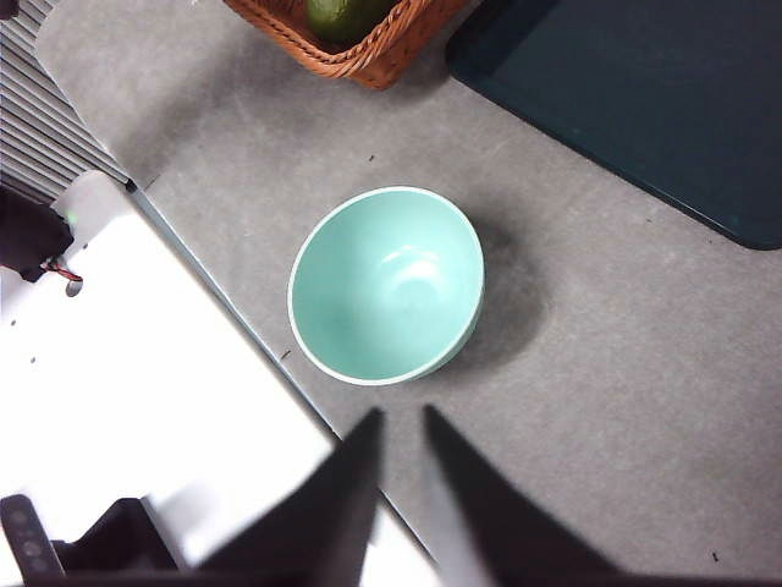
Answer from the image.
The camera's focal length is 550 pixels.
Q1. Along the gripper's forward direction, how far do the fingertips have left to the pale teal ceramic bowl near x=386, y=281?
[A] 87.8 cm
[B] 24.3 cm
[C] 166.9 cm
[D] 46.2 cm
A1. B

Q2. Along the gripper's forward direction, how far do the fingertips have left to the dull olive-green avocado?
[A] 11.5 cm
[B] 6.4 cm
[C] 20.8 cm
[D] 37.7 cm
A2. D

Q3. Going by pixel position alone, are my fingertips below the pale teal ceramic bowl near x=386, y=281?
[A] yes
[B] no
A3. A

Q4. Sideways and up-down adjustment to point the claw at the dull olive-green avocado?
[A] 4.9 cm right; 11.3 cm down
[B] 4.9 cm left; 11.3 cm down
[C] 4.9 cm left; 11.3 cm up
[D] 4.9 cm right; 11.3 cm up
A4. C

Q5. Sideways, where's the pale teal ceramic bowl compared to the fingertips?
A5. 1.0 cm left.

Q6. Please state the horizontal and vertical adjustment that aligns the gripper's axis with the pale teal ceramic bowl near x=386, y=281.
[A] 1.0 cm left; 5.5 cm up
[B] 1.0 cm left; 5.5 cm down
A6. B

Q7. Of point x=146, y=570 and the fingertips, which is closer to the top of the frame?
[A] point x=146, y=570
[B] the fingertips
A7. B

